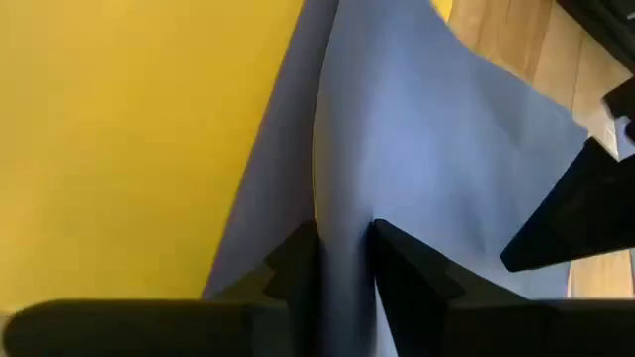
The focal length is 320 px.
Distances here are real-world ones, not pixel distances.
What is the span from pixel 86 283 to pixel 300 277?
9.8cm

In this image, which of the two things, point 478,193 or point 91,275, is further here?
point 478,193

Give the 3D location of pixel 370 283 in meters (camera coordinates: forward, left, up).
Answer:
(0.099, -0.016, -0.032)

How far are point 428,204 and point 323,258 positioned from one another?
0.087 meters

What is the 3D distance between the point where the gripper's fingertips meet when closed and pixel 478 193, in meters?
0.106

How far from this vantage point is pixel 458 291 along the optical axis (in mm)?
61

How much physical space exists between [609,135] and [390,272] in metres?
0.294

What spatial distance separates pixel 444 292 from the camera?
0.061 m

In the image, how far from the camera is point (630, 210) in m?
0.133

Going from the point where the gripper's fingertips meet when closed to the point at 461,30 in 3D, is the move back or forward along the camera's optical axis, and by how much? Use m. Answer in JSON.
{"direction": "forward", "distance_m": 0.121}

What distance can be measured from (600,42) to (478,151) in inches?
9.23

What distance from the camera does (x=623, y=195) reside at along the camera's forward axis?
0.135 meters

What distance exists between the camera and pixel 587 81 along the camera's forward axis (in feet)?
0.907

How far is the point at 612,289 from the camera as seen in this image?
0.226 m

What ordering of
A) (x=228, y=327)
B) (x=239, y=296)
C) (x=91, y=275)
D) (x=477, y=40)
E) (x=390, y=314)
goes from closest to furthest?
(x=228, y=327) < (x=239, y=296) < (x=390, y=314) < (x=91, y=275) < (x=477, y=40)

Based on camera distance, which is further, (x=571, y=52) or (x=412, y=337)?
(x=571, y=52)

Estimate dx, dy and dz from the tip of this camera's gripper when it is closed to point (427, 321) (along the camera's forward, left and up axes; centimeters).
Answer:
(-4.3, -1.2, -1.1)

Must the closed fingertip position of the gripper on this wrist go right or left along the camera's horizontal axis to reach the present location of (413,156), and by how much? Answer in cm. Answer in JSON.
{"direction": "right", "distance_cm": 3.7}

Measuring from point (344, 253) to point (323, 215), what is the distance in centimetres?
1.4

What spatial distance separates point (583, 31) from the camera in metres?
0.293

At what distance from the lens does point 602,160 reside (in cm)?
14.2

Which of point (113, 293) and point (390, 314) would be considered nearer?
point (390, 314)

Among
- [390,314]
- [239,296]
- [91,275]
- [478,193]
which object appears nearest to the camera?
[239,296]

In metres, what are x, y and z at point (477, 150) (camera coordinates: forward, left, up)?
(0.185, -0.092, 0.017)

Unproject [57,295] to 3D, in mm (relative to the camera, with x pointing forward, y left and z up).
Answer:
(114, 94, -41)

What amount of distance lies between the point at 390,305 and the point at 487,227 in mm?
118

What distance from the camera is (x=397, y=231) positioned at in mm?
93
